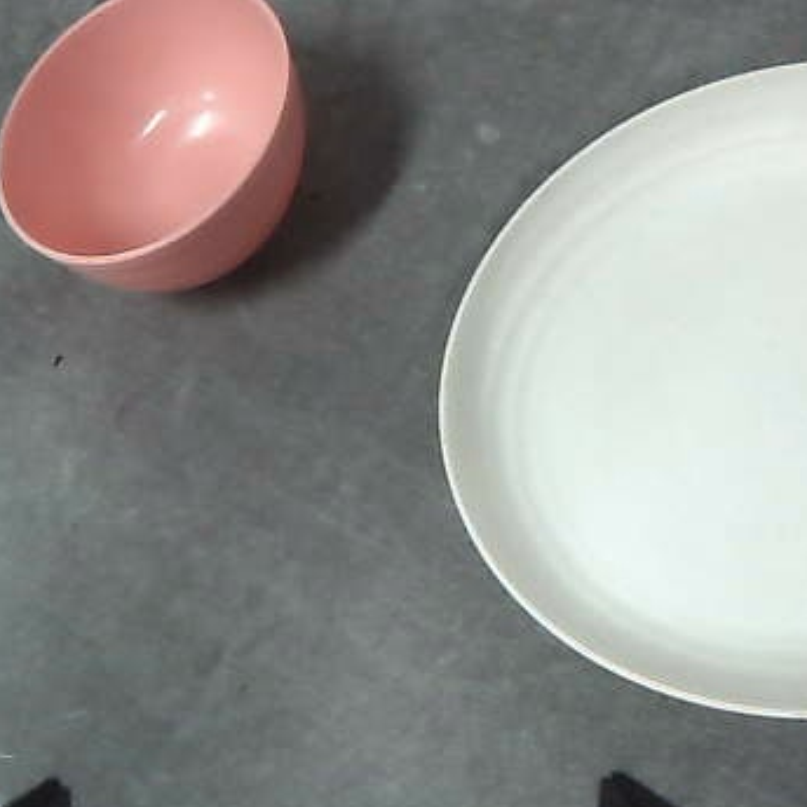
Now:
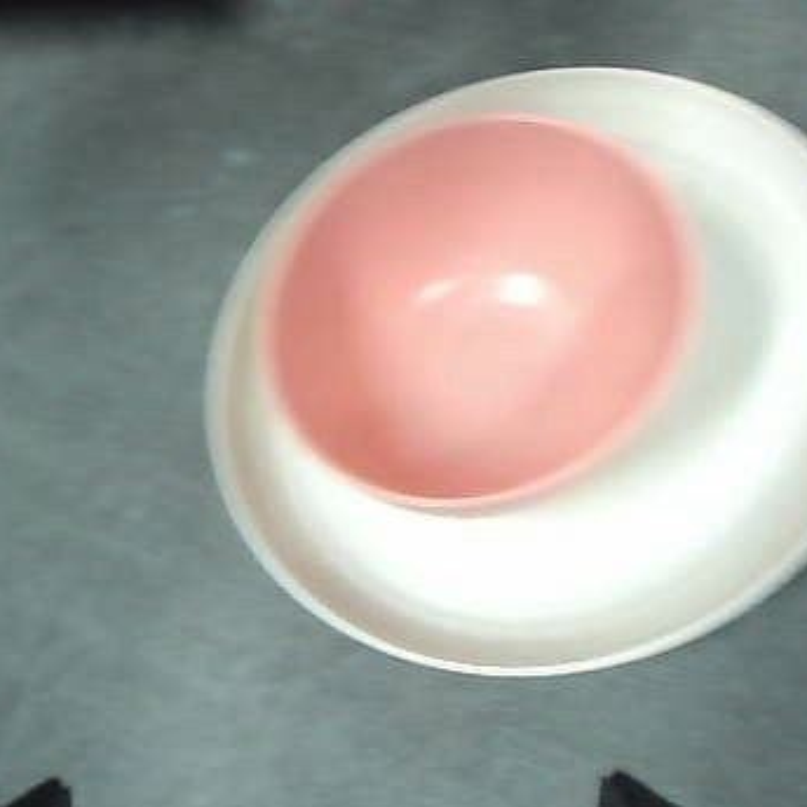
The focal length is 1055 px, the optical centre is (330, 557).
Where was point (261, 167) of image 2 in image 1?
[517, 143]
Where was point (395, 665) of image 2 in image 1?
[605, 681]
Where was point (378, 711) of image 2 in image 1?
[582, 727]
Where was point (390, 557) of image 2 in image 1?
[612, 568]
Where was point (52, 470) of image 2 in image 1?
[272, 437]
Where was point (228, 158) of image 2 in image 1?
[483, 130]
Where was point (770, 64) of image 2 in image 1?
out of view
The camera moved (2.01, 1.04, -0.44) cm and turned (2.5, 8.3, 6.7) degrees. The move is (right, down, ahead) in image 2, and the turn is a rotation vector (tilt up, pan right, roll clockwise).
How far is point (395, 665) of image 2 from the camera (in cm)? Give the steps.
Match in image 1: (605, 681)
Lens distortion: small
With the camera's turn undone = (605, 681) rotated by (-2.5, -8.3, -6.7) degrees = (463, 700)
Disparity in x = 463 − 395 = 68 px
Pixels from centre = 463 − 330 = 133 px
Depth = (focal length × move right − pixels from centre × move ahead) ÷ disparity = (1055 × 2.01 − 133 × (-0.44)) ÷ 68 = (2120.55 − (-58.52)) ÷ 68 = 2179.07 ÷ 68 = 32.0 cm
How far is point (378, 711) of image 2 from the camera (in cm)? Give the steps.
Match in image 1: (582, 727)
Lens distortion: small
With the camera's turn undone = (582, 727) rotated by (-2.5, -8.3, -6.7) degrees = (447, 748)
Disparity in x = 447 − 378 = 69 px
Pixels from centre = 447 − 330 = 117 px
Depth = (focal length × move right − pixels from centre × move ahead) ÷ disparity = (1055 × 2.01 − 117 × (-0.44)) ÷ 69 = (2120.55 − (-51.48)) ÷ 69 = 2172.03 ÷ 69 = 31.5 cm
